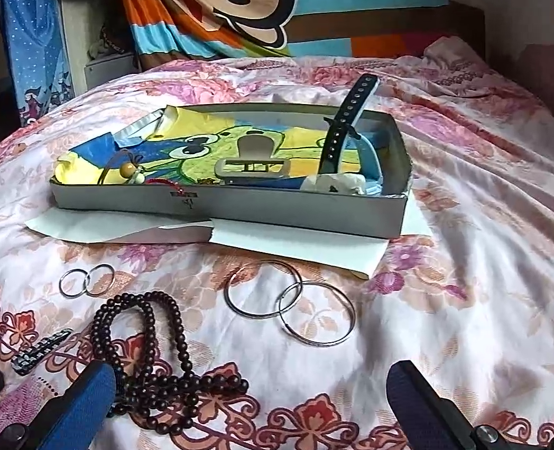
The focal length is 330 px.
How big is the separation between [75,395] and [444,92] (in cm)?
115.9

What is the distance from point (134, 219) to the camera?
0.26 m

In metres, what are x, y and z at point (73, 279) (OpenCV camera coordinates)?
(-0.175, 0.042, 0.237)

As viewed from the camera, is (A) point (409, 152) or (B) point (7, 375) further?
(A) point (409, 152)

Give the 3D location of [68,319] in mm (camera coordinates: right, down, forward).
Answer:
(-164, 70, 209)

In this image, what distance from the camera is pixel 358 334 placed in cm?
16.5

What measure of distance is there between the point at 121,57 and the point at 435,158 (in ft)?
4.42

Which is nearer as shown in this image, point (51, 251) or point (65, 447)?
point (65, 447)

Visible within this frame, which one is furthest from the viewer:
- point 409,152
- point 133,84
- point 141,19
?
point 141,19

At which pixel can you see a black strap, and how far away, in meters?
(344,126), 0.225 meters

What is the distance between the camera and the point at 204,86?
2.492ft

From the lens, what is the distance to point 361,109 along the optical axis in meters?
0.22

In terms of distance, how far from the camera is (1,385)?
124mm

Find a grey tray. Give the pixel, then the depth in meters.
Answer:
(246, 211), 0.238 meters

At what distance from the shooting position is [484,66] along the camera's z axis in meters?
1.03

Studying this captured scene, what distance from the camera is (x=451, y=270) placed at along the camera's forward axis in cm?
19.5

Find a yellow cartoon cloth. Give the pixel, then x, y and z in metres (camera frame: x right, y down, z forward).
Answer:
(193, 142), at (-0.110, -0.114, 0.420)

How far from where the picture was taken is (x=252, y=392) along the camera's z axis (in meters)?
0.14

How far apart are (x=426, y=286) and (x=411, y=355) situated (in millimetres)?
51

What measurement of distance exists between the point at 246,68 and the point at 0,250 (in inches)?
44.32
